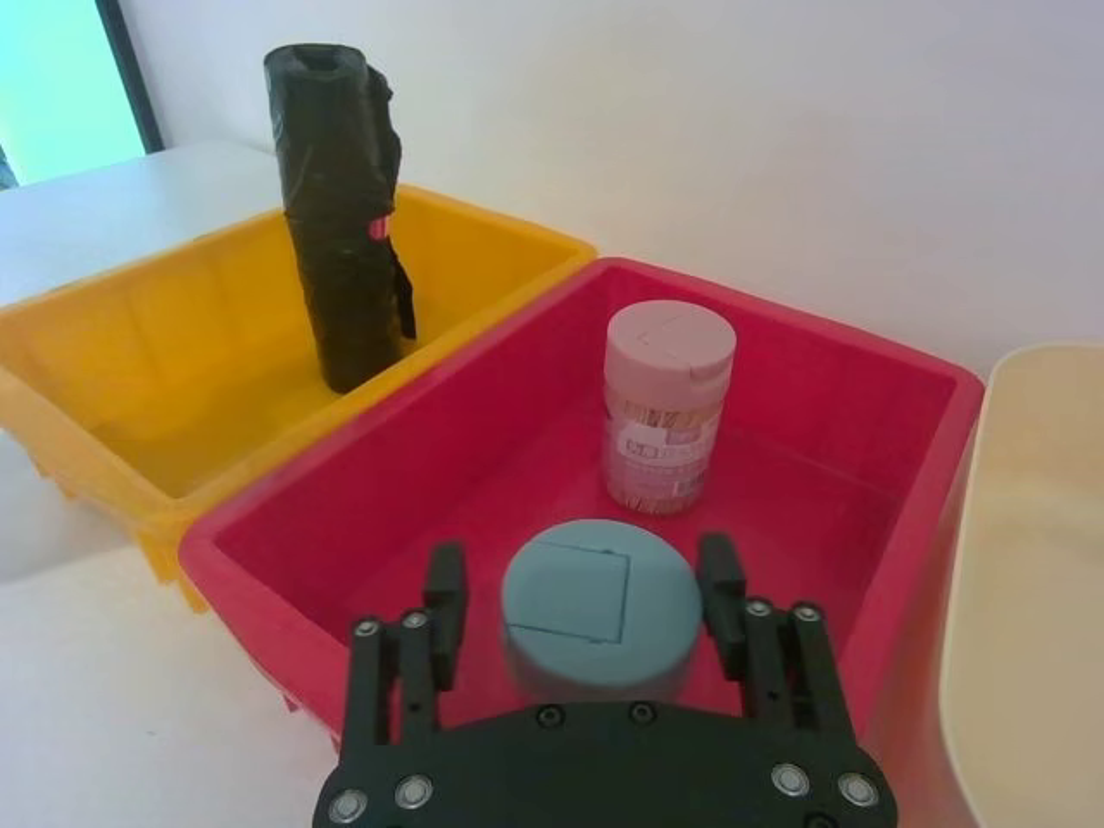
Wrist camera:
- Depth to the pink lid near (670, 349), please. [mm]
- Approx. 253 millimeters.
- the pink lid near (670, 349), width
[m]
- Approx. 0.047 meters.
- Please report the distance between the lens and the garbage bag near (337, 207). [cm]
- Approx. 29.5 centimeters.
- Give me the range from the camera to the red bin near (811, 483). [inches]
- Approx. 12.2 inches.
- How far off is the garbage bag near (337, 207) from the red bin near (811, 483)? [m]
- Approx. 0.245 meters.
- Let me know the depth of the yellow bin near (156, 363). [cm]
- Approx. 34.5 centimeters.
